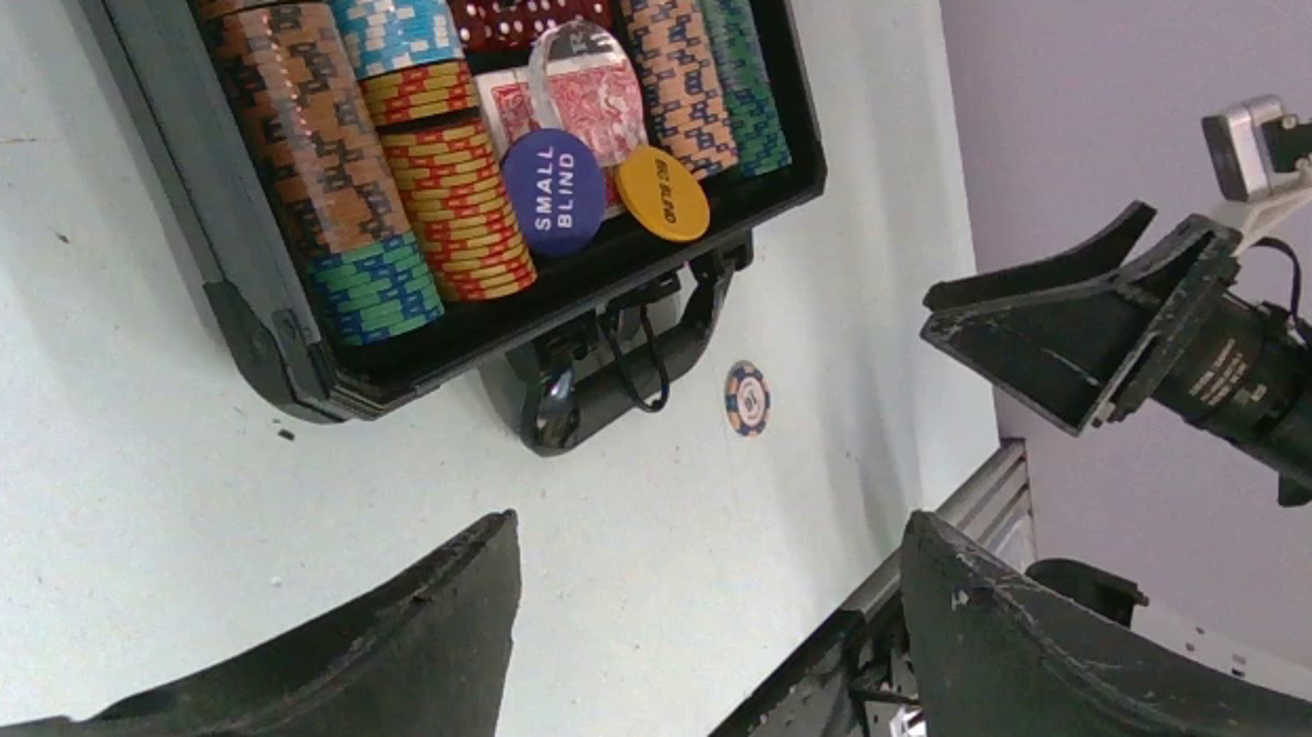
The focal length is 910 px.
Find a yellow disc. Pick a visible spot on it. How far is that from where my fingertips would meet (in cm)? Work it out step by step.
Where the fingertips would meet: at (708, 530), depth ≈ 14.9 cm
Yellow disc: at (662, 194), depth ≈ 38.9 cm
Ahead = object depth - fingertip depth = 38.9 - 14.9 = 24.0 cm
Right of the fingertips ≈ -2.3 cm
Down from the fingertips ≈ -11.3 cm
Total distance = √(ahead² + right² + down²) = √(24.0² + (-2.3)² + (-11.3)²) = 26.6 cm
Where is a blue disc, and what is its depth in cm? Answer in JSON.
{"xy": [552, 192], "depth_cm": 34.0}
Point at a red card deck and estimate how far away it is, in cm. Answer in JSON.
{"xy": [569, 112], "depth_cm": 35.6}
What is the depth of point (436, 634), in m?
0.102
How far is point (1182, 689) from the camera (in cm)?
7.5
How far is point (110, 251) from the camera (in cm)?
24.9
